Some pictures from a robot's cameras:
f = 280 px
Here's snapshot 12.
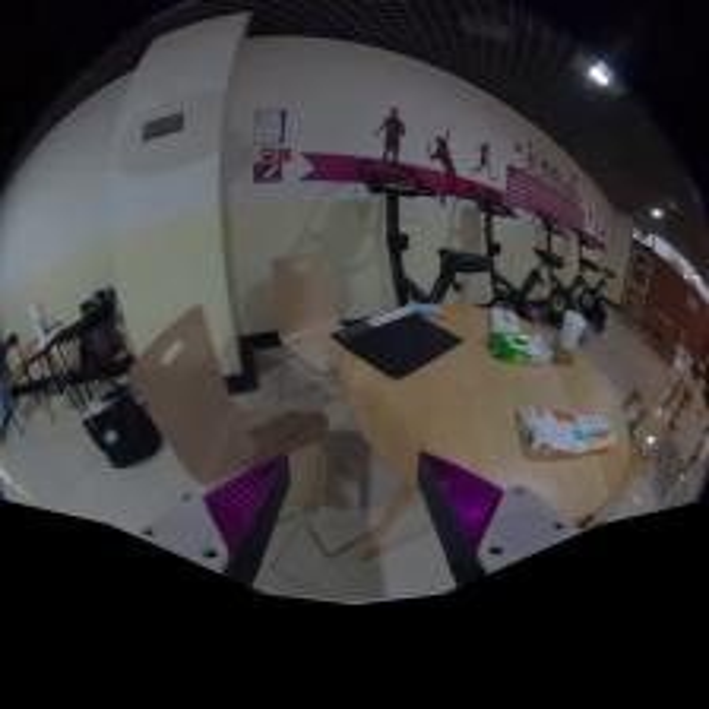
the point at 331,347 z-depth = 1.5 m
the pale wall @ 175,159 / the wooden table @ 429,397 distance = 1.5 m
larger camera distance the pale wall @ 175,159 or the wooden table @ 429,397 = the pale wall
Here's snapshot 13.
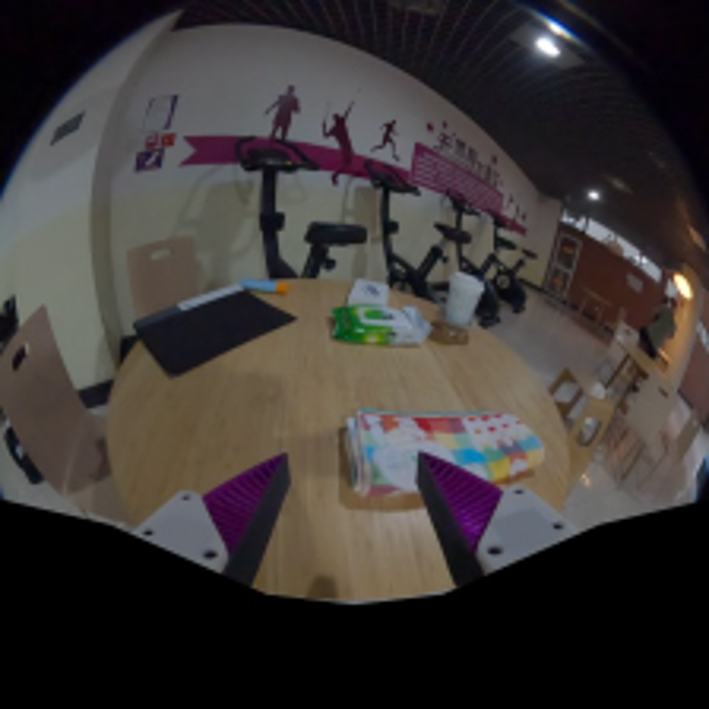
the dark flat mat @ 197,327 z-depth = 0.5 m
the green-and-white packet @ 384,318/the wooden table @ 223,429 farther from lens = the green-and-white packet
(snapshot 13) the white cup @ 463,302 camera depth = 0.6 m
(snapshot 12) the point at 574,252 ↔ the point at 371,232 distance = 3.8 m
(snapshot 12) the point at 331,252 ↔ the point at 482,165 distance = 1.8 m
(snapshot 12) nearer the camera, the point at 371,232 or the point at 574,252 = the point at 371,232
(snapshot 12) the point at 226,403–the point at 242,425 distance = 0.1 m
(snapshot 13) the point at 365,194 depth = 2.3 m
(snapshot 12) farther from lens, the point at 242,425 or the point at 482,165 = the point at 482,165
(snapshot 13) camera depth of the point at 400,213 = 2.7 m
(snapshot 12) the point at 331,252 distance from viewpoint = 2.1 m
